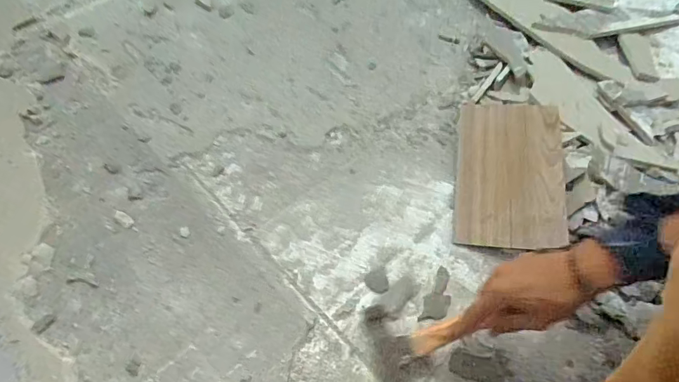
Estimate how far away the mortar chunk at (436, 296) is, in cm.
58.7
